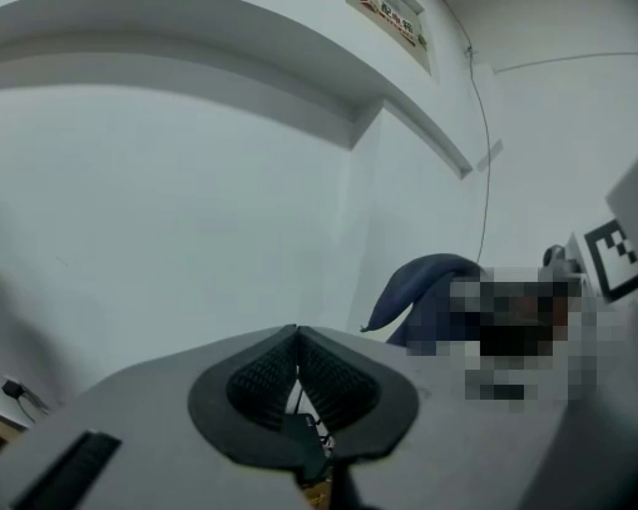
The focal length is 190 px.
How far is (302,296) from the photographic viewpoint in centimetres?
55.6

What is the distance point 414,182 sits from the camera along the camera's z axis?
1.841 ft

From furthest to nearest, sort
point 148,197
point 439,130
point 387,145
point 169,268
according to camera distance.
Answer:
point 439,130, point 387,145, point 169,268, point 148,197

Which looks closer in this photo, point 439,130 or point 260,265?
point 260,265

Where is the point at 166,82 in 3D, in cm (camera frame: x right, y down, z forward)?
(-32.0, -36.6, 22.6)

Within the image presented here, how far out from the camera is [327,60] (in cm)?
31.1

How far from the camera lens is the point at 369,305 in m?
0.574

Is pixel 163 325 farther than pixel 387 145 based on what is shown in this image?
No

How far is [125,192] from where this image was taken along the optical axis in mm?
258

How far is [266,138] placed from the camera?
0.385m

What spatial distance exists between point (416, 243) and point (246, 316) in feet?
1.970

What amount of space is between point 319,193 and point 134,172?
0.446 m

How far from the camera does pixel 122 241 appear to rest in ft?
0.909

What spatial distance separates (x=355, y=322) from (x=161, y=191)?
60.7 centimetres

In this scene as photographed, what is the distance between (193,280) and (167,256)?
0.267ft

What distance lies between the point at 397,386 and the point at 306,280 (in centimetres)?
49.6

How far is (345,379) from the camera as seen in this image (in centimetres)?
7.6

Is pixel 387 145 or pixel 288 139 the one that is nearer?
pixel 288 139

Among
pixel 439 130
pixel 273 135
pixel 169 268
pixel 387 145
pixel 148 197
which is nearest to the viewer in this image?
pixel 148 197

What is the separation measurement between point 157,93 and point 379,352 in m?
0.546

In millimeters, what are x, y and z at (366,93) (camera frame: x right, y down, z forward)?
(146, -443, 415)

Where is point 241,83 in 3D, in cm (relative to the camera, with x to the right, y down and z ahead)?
(-17.3, -39.9, 31.3)

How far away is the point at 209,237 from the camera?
0.380 metres
